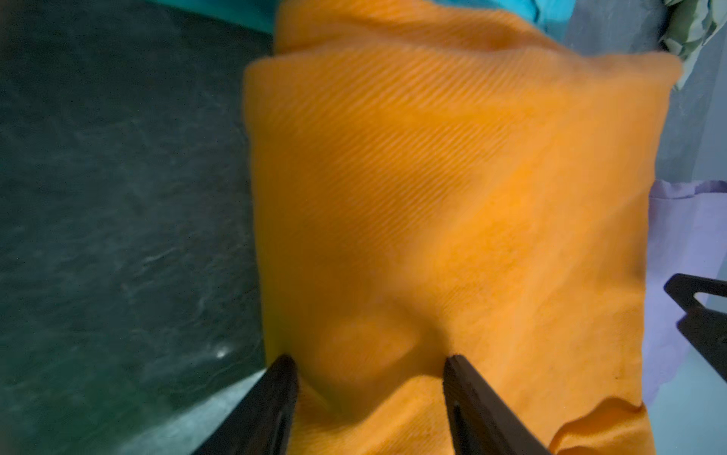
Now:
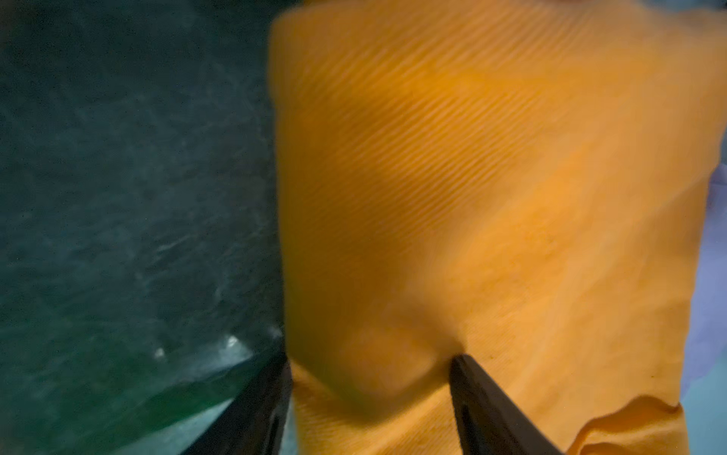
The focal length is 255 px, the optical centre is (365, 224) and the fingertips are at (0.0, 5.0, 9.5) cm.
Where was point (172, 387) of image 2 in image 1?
[152, 398]
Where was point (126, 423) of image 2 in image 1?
[103, 436]
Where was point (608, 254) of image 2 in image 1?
[564, 261]
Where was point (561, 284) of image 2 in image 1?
[521, 288]
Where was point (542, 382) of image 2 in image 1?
[513, 387]
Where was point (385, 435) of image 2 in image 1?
[363, 442]
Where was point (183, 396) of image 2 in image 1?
[161, 407]
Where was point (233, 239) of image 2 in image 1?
[217, 250]
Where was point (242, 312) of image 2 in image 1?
[225, 321]
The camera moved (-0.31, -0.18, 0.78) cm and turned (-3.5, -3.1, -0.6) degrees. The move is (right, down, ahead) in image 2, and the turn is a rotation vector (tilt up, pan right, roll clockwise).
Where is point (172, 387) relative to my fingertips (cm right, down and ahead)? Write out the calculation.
In image 1: (152, 398)
Lens distortion: small
With the camera's turn undone = (152, 398) rotated by (3.5, 3.1, 0.6) degrees = (180, 368)
Parallax in y = 368 - 387 = -19 px
Pixels from centre = 368 - 224 = 144 px
Depth = (focal length * move down - pixels from centre * move ahead) / parallax = (255 * (-0.18) - 144 * 0.78) / (-19) = (-45.9 - 112.32) / (-19) = -158.22 / (-19) = 8.3 cm
Right of the camera ≈ -6.3 cm
Down from the camera ≈ 5.0 cm
Offset = (right, down, depth) - fingertips = (-6.3, 5.0, 8.3) - (0.0, 5.0, 9.5) = (-6.3, 0.0, -1.2) cm
Is that point where the fingertips would close? no
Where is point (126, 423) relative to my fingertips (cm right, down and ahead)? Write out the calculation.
In image 1: (103, 436)
Lens distortion: small
With the camera's turn undone = (103, 436) rotated by (3.5, 3.1, 0.6) degrees = (139, 399)
Parallax in y = 399 - 423 = -24 px
Pixels from centre = 399 - 224 = 175 px
Depth = (focal length * move down - pixels from centre * move ahead) / parallax = (255 * (-0.18) - 175 * 0.78) / (-24) = (-45.9 - 136.5) / (-24) = -182.4 / (-24) = 7.6 cm
Right of the camera ≈ -7.1 cm
Down from the camera ≈ 5.6 cm
Offset = (right, down, depth) - fingertips = (-7.1, 5.6, 7.6) - (0.0, 5.0, 9.5) = (-7.1, 0.6, -1.9) cm
Is that point where the fingertips would close? no
